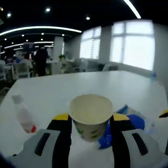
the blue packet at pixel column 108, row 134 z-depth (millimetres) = 195
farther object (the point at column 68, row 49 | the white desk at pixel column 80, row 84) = point at column 68, row 49
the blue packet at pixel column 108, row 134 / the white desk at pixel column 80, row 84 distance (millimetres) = 517
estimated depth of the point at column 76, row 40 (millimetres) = 4661
